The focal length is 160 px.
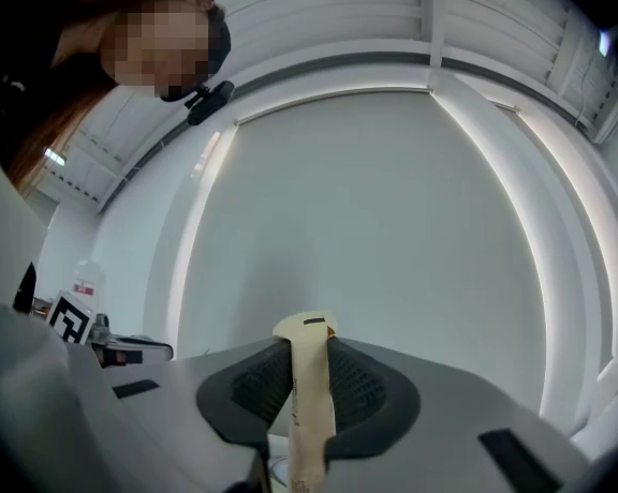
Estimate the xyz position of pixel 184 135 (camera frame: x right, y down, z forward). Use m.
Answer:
(-1.243, -1.139, 1.224)

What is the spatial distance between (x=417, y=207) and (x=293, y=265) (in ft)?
1.651

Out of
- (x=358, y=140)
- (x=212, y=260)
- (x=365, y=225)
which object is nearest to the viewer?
(x=365, y=225)

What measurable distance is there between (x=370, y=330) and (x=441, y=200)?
0.546 meters

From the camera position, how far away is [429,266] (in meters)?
0.446

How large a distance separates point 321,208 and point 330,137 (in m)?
0.489

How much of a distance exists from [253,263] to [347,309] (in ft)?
1.232

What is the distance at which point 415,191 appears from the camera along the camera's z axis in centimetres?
56.0

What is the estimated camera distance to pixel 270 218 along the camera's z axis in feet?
2.181

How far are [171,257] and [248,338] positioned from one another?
1.734 feet

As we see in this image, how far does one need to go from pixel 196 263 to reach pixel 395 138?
1159 millimetres

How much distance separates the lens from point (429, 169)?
585 mm

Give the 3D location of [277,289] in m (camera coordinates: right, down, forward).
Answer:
(-0.108, 0.147, 0.533)

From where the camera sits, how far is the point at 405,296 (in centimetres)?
43.2

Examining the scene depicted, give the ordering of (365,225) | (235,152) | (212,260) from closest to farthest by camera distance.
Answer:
(365,225), (212,260), (235,152)

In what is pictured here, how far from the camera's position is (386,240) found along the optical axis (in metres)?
0.512

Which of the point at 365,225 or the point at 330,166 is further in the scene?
the point at 330,166

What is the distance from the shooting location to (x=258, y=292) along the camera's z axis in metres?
0.546

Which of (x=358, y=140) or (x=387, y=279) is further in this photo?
(x=358, y=140)

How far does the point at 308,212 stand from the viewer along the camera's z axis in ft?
2.066

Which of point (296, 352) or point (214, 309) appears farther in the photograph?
point (214, 309)

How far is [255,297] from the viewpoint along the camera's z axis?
540 mm

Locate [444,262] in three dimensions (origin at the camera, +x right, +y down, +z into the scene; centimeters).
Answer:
(44.0, 4.4, 43.7)
